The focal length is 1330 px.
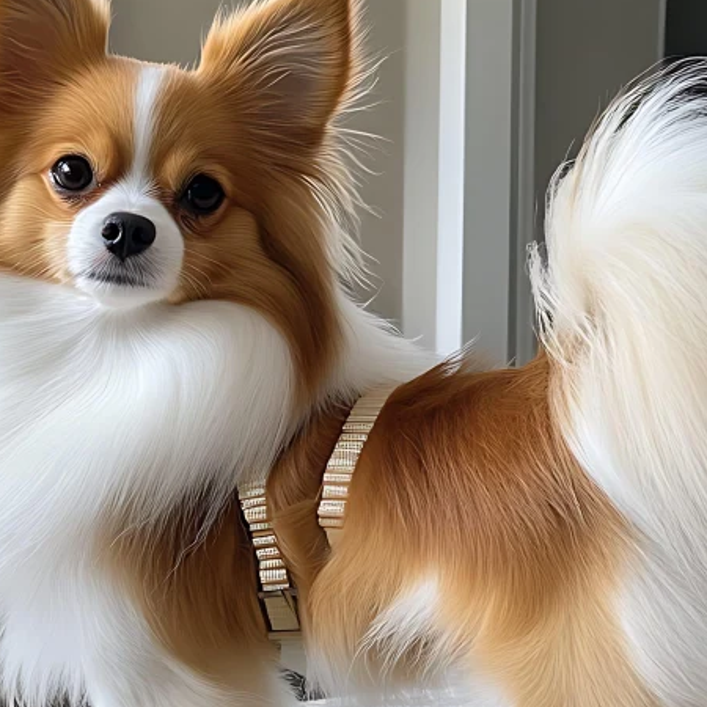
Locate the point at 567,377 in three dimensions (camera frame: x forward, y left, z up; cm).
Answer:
(106, -17, -2)

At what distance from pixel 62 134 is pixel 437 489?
43cm

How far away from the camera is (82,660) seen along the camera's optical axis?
118 centimetres

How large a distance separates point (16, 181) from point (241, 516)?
35 cm

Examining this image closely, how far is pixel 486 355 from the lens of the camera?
128 centimetres

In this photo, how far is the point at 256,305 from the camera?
1.16m

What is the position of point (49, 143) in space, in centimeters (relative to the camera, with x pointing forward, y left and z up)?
(115, 26, 18)

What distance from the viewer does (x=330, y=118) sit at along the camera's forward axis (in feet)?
4.10

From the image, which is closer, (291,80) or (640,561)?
(640,561)

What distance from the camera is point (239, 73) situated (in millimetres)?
1197

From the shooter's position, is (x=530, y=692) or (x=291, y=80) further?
(x=291, y=80)

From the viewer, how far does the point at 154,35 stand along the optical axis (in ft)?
15.3

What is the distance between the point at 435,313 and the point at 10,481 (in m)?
3.16

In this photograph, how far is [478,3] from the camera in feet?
12.0

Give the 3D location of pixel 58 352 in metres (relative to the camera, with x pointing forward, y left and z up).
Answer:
(1.17, 0.26, 0.00)

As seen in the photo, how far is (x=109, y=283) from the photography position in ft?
3.64

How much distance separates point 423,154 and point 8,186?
358 cm

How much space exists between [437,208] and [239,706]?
11.0 feet

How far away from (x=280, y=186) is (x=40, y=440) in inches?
12.2

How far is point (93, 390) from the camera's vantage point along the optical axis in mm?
1154

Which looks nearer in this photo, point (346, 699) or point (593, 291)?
point (593, 291)
